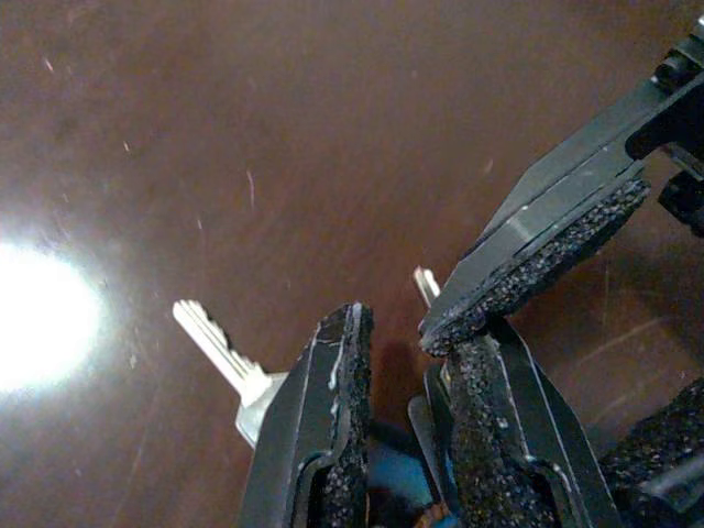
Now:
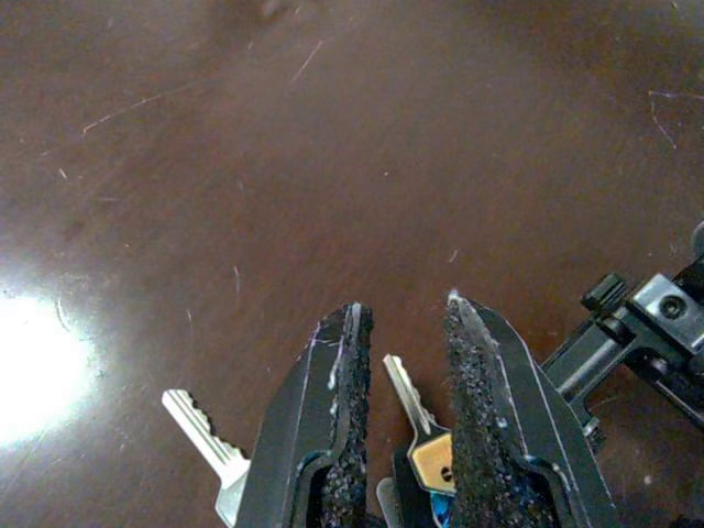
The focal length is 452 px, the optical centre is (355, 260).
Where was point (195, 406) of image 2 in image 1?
[209, 319]
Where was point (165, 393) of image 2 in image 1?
[176, 304]
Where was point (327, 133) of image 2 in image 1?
[346, 30]
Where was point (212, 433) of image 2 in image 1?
[230, 348]
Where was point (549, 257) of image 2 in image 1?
hidden
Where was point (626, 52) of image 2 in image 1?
out of view
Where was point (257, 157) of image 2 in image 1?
[269, 54]
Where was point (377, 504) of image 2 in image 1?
[408, 422]
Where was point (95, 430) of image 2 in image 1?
[102, 343]
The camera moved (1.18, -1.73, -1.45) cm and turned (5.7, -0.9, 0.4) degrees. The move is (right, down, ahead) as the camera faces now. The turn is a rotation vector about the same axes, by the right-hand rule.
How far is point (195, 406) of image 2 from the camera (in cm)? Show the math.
In image 1: (209, 319)
Lens distortion: small
Without the rotation = (209, 319) rotated by (-5.7, 0.9, -0.4) degrees = (215, 366)
Shift in y = 366 - 406 = -40 px
Pixels from centre = 366 - 260 = 106 px
Depth = (focal length * move down - pixels from centre * move ahead) / shift = (452 * (-1.73) - 106 * (-1.45)) / (-40) = (-781.96 - (-153.7)) / (-40) = -628.26 / (-40) = 15.7 cm
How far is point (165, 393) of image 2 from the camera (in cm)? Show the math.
In image 1: (176, 304)
Lens distortion: small
Without the rotation = (176, 304) rotated by (-5.7, 0.9, -0.4) degrees = (182, 351)
Shift in y = 351 - 393 = -42 px
Pixels from centre = 351 - 260 = 91 px
Depth = (focal length * move down - pixels from centre * move ahead) / shift = (452 * (-1.73) - 91 * (-1.45)) / (-42) = (-781.96 - (-131.95)) / (-42) = -650.01 / (-42) = 15.5 cm
